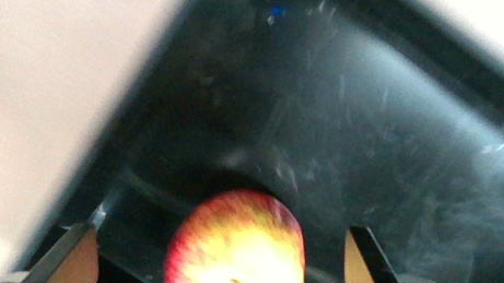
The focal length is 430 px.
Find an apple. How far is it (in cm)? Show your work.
Pixel: (236, 268)
Edges: (164, 268), (305, 268)
Apparent size = 305 - 164 = 141 px
True size ≈ 6.7 cm
Distance = focal length * true size / apparent size = 430 * 6.7 / 141 = 20.4 cm
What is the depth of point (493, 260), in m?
0.25
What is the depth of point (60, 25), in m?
0.24
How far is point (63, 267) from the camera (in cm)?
12.4
